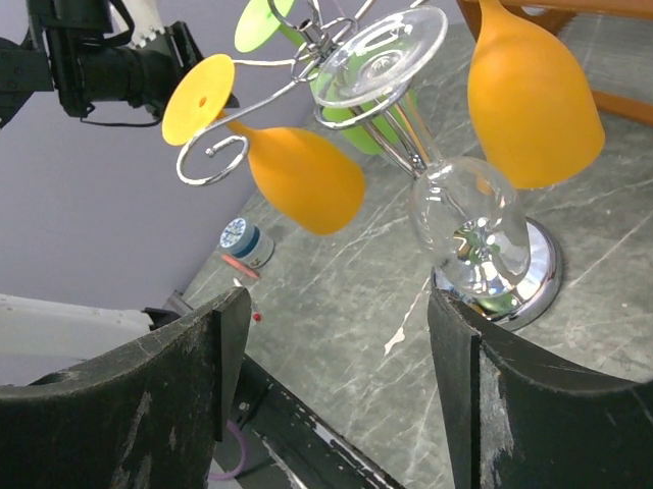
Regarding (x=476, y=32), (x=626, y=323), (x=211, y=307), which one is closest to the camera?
(x=211, y=307)

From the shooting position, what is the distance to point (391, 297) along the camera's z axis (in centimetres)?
56.4

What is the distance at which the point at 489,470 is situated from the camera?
81mm

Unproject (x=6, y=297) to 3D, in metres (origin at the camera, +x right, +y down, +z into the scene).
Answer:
(-0.342, 0.057, 0.494)

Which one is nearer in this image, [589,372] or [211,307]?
[589,372]

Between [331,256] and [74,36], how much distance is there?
1.347 ft

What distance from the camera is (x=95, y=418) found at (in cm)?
6.4

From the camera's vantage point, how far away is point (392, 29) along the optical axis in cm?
21.1

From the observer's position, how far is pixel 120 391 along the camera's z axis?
71 millimetres

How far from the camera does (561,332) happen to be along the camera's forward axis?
1.349 feet

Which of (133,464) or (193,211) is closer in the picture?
(133,464)

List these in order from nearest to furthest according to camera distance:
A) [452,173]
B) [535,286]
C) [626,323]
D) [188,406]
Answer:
[188,406], [452,173], [626,323], [535,286]

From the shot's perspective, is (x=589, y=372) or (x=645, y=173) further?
(x=645, y=173)

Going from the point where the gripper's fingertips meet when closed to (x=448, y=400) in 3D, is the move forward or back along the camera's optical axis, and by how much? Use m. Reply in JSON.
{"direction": "back", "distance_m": 0.033}

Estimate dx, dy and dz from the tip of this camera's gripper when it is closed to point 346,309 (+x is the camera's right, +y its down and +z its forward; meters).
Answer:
(0.023, 0.070, 0.454)

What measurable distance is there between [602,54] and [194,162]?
69.7 cm

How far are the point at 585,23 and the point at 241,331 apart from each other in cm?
70.2

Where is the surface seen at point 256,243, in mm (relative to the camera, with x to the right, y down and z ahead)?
(-117, -1, 758)

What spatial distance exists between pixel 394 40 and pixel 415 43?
0.017 metres

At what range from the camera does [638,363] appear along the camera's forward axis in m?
0.359

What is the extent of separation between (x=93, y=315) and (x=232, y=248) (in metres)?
0.252

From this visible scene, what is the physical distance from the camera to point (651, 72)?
19.57 inches

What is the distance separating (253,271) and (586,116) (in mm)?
594

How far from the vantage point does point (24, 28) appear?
0.674 metres

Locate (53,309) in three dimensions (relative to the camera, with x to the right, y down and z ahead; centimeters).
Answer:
(-30.5, 7.2, 51.3)

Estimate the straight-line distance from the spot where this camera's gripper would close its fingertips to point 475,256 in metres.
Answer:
0.153

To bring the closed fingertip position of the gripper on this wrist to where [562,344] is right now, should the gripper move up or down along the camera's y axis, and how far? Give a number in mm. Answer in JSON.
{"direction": "down", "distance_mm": 78}
